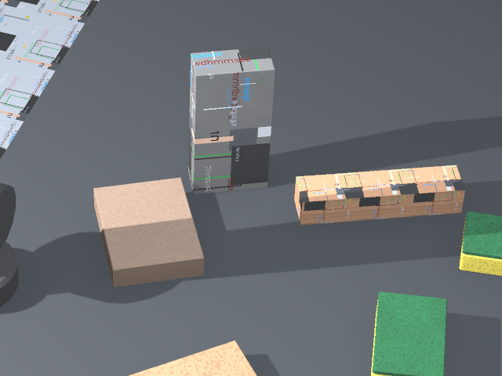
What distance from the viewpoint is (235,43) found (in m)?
2.189

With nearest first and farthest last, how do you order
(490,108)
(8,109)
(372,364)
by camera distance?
(372,364)
(490,108)
(8,109)

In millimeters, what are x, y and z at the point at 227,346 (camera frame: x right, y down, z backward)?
(-24, 162, -1793)

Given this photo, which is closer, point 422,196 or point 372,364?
point 372,364

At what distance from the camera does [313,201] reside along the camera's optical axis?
193.6 cm

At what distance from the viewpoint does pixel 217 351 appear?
1.787 m

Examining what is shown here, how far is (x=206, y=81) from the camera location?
1.875 meters

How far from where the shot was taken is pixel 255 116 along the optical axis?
192.2 cm

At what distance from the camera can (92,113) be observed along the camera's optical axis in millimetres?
2083

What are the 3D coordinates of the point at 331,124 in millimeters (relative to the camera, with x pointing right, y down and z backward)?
(95, -76, -2086)

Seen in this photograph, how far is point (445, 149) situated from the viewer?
2062mm

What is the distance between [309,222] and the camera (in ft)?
6.421

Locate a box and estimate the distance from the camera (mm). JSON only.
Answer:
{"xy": [379, 194], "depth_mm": 1947}

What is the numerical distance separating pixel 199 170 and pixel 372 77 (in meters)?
0.301

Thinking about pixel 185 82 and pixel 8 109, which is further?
pixel 8 109

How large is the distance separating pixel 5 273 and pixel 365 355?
38.5 cm

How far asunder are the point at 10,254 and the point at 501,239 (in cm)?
52.9

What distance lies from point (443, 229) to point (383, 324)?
199mm
